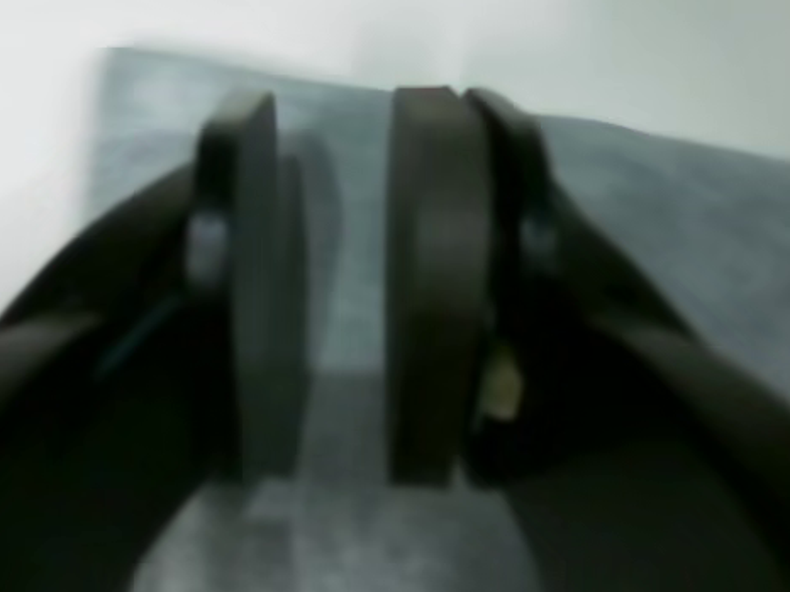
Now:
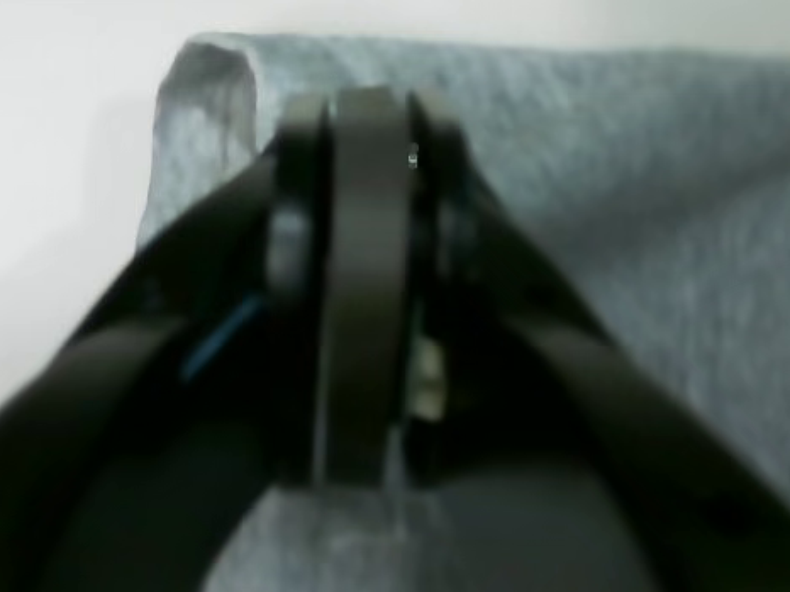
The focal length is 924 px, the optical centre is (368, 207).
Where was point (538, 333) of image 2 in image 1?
on the gripper
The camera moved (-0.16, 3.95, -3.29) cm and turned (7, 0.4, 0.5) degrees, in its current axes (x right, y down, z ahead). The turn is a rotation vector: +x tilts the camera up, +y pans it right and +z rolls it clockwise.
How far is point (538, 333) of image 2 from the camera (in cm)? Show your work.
In image 1: it moves with the camera, so can't triangulate
Depth ~ 8.3 cm
